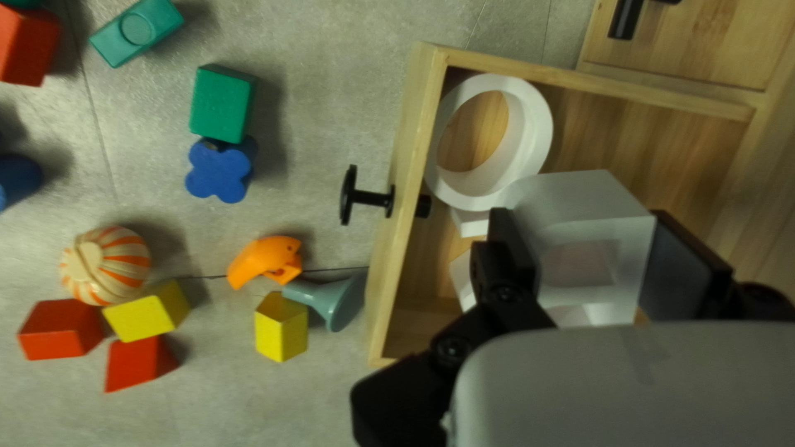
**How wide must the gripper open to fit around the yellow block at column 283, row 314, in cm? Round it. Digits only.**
4

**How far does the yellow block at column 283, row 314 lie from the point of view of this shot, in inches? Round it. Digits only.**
13

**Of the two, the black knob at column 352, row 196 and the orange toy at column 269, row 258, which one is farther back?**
orange toy

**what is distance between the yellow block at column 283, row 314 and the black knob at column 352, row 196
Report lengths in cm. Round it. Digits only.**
17

